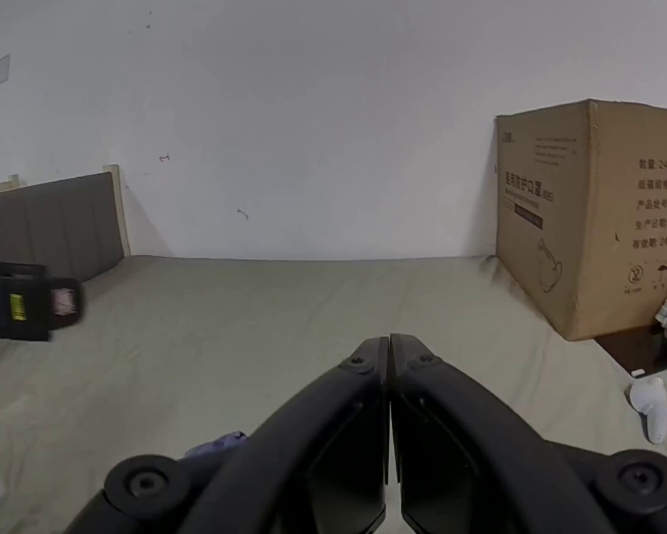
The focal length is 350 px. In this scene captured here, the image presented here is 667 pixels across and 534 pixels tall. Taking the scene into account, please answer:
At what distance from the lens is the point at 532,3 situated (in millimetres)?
818

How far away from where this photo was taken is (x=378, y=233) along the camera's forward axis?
4.006ft

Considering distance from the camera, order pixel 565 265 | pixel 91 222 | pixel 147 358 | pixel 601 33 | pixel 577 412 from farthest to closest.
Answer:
pixel 91 222, pixel 601 33, pixel 147 358, pixel 565 265, pixel 577 412

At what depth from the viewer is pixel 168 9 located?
1041 millimetres

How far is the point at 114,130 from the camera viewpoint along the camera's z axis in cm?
125.5

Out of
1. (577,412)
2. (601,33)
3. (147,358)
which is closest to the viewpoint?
(577,412)

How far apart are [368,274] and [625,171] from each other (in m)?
0.779

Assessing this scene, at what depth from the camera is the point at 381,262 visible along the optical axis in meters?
1.194

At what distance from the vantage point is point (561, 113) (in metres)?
0.570

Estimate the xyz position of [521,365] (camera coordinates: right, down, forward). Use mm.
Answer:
(342, 202, 586)

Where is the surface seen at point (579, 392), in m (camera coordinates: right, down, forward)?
(0.399, 0.239, 0.478)

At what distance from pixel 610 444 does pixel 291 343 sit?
2.037 feet

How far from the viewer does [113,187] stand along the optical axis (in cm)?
128.1

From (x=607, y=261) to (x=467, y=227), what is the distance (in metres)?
0.639

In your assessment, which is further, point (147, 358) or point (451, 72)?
point (451, 72)

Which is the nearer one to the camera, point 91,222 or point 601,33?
point 601,33

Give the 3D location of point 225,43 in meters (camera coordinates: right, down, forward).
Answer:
(-0.431, -0.780, 1.062)

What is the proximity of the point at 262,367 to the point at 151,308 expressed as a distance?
0.449 m

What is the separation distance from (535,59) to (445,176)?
0.540 meters

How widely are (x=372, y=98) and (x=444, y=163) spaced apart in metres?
0.334

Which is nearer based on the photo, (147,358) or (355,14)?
(147,358)

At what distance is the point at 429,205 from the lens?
1.160m

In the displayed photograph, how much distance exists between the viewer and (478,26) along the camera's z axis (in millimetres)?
896
